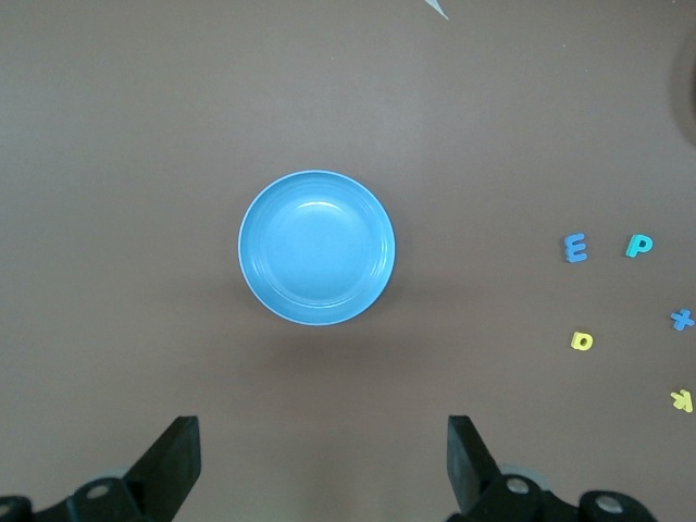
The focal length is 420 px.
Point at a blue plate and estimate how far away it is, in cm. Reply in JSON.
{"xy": [318, 247], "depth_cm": 54.9}
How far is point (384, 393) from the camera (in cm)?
59.0
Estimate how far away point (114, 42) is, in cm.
51.1
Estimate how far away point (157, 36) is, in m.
0.510
